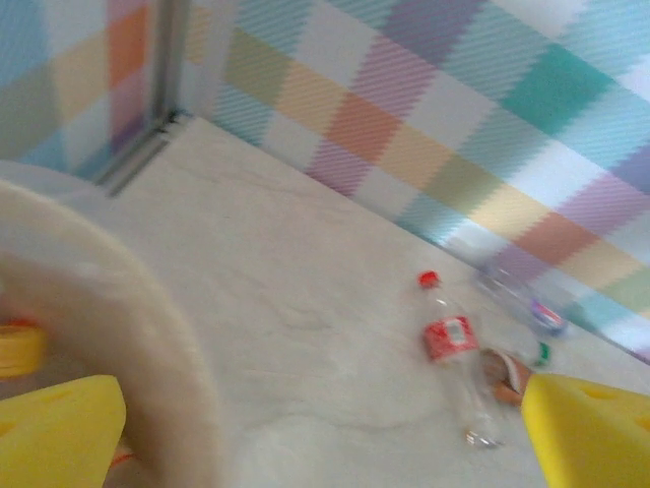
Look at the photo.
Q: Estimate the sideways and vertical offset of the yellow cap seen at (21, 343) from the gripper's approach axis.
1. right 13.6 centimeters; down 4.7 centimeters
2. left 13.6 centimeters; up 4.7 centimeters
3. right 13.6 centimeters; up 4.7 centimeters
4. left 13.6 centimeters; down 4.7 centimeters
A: 4
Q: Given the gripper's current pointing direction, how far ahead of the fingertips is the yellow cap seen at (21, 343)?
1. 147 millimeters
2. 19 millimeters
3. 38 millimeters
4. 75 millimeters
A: 4
